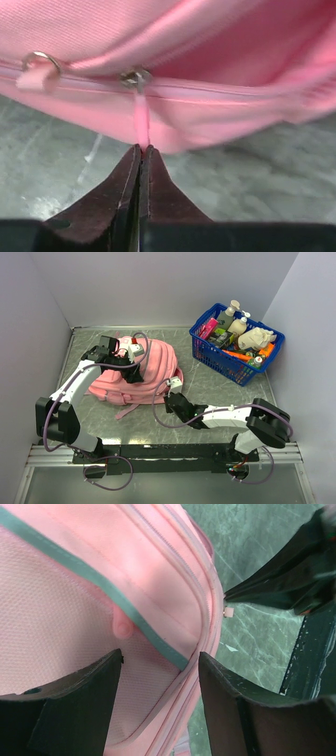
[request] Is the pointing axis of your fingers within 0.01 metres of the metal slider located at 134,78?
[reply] no
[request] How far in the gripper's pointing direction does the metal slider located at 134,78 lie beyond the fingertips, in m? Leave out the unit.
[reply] 0.016
